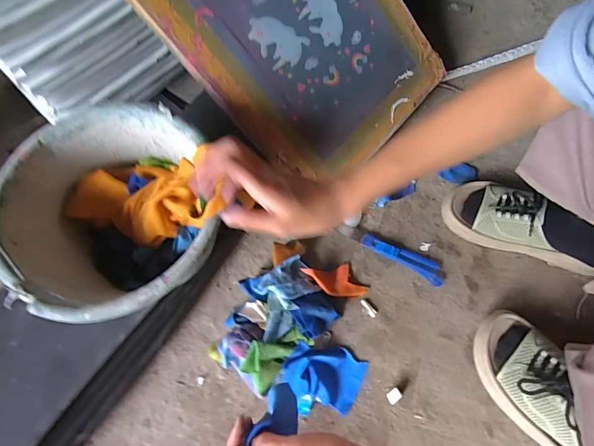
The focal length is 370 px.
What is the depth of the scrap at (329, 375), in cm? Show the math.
Edge pixels: (280, 377), (365, 377)
Physical span ≈ 11.4 cm
Span in the image = 365 - 280 = 85 px
Distance = focal length * physical span / span in the image = 370 * 11.4 / 85 = 49.6 cm
